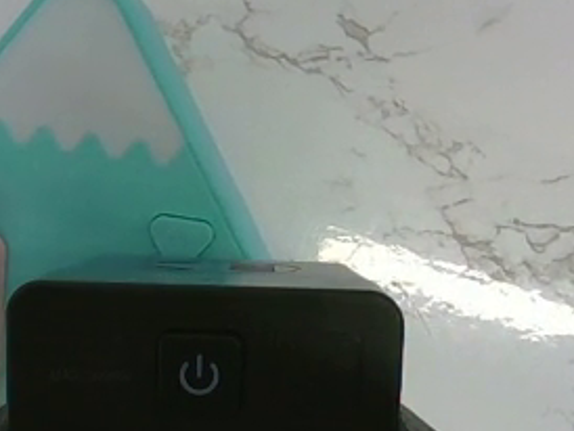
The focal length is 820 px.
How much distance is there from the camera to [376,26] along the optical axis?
9.91 inches

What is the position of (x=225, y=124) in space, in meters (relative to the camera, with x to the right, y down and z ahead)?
(-0.019, -0.027, 0.248)

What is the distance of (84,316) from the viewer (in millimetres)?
119

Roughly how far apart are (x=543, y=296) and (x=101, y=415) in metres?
0.165

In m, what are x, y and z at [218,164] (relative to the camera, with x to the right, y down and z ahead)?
(-0.020, -0.015, 0.244)

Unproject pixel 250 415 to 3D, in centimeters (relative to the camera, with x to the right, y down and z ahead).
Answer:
(-0.6, 3.0, 12.0)

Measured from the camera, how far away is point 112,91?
0.241m

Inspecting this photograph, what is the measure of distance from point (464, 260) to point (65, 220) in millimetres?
117

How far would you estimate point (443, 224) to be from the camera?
0.248 m

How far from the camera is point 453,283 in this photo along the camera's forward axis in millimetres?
246

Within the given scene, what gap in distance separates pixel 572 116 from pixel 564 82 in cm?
1.0

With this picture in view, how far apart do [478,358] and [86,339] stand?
0.155 metres

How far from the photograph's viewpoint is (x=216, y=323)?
0.120 m

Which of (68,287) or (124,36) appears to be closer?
(68,287)

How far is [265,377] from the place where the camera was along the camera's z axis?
120mm

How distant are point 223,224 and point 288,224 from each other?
2.1 centimetres

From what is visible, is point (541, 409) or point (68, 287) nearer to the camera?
point (68, 287)

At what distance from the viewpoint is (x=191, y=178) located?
0.778ft

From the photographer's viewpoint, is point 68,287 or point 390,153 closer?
point 68,287

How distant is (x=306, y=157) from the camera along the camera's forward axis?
0.813ft
